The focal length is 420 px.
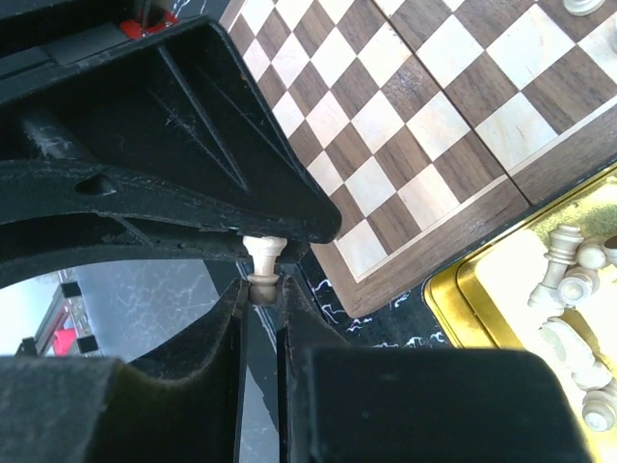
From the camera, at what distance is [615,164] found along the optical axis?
0.18m

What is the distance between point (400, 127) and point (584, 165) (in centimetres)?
10.2

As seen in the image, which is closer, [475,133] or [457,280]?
[475,133]

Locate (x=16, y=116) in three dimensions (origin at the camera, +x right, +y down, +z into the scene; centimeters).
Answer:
(-6.5, -2.6, 8.9)

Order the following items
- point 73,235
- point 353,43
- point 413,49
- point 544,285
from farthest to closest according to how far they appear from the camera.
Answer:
1. point 353,43
2. point 413,49
3. point 544,285
4. point 73,235

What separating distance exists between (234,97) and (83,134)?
0.05 m

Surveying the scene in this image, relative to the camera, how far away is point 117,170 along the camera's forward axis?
97 millimetres

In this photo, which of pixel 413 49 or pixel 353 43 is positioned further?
pixel 353 43

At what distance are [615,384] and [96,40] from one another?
270 millimetres

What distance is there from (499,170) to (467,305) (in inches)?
3.42

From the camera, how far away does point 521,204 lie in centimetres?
22.7

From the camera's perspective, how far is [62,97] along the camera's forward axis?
0.316 ft

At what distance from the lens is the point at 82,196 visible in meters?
0.10

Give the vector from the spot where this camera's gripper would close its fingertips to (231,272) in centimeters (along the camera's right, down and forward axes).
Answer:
(-6.4, 2.4, 28.3)

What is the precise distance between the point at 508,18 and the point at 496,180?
0.08 meters

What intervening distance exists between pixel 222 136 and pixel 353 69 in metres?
0.18

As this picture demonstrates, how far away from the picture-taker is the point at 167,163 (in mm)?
116

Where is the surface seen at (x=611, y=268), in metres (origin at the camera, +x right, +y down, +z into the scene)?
(0.154, 0.019, 0.220)

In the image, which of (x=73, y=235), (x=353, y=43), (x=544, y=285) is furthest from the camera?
(x=353, y=43)

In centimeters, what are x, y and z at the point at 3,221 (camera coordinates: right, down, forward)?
(-7.0, -0.2, 9.1)

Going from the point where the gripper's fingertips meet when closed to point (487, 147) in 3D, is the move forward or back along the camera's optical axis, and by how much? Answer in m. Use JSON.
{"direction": "forward", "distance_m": 0.087}

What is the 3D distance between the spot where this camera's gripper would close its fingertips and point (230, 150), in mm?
49

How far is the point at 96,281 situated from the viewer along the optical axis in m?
0.53

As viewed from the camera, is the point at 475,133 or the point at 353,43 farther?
the point at 353,43

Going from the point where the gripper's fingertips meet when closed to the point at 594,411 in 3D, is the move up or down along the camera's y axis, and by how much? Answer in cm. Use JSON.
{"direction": "down", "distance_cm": 6.3}

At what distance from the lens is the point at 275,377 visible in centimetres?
39.9

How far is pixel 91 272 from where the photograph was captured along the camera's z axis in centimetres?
53.3
